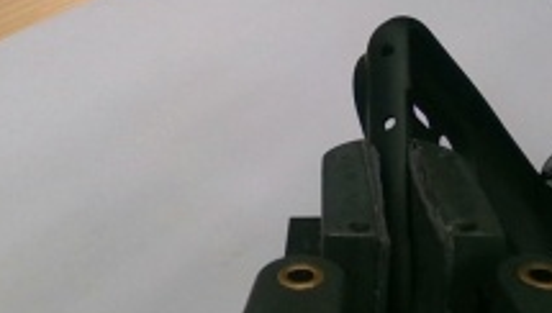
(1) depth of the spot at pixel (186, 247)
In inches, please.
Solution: 11.4
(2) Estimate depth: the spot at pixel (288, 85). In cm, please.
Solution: 36.6
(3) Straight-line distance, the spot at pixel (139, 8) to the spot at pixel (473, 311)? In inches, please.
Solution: 14.6
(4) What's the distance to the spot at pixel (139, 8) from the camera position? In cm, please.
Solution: 40.2
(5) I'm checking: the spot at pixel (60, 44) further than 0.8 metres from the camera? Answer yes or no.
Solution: No.
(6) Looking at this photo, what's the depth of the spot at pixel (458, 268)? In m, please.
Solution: 0.073
